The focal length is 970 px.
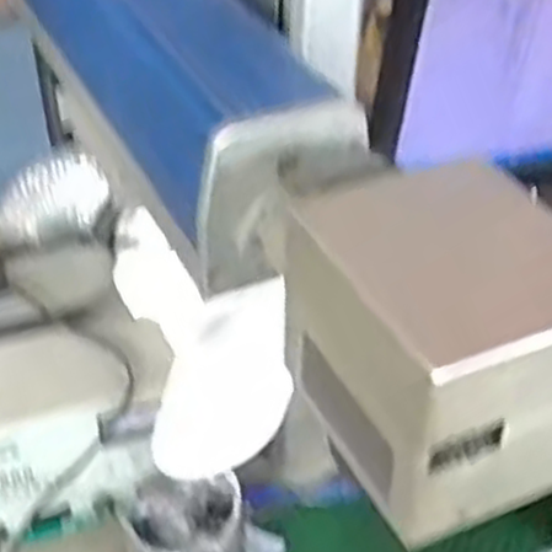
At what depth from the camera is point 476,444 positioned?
0.35m

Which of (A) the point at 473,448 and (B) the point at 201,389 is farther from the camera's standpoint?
(B) the point at 201,389

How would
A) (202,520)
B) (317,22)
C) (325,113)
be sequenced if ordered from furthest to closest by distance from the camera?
(202,520) > (317,22) > (325,113)

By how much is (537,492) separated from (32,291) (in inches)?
21.18

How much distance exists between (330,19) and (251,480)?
1.273ft

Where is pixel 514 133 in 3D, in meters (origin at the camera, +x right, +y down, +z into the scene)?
(0.182, -0.109, 0.742)

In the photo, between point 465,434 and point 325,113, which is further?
point 325,113

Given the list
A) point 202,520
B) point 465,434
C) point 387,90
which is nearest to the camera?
point 465,434

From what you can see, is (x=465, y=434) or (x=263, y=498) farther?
(x=263, y=498)

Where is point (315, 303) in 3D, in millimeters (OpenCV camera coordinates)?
(16, 11, 397)

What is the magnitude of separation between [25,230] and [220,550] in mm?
344

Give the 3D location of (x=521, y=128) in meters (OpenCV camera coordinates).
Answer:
(0.188, -0.113, 0.743)

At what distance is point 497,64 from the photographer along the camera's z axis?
68.9 centimetres

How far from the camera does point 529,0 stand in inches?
26.31

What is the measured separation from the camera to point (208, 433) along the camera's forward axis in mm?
713

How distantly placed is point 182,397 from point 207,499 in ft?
0.34

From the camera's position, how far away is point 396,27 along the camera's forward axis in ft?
2.18

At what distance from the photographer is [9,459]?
0.72 meters

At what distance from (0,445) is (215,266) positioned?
0.30 meters

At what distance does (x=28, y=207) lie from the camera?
868 mm

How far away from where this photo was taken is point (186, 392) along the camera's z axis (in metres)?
0.70

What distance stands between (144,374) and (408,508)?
0.39 metres

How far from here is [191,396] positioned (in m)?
0.71
